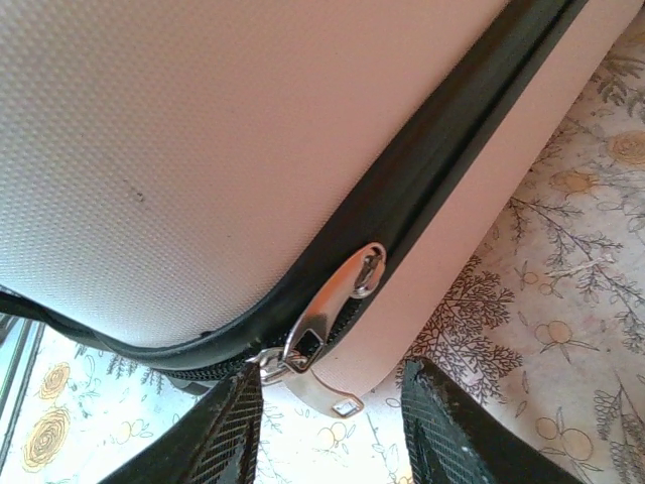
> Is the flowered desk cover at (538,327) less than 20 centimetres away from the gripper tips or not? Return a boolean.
True
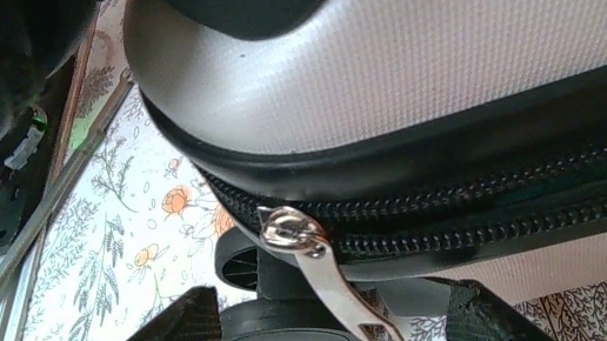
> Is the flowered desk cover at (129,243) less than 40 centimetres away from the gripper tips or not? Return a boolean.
True
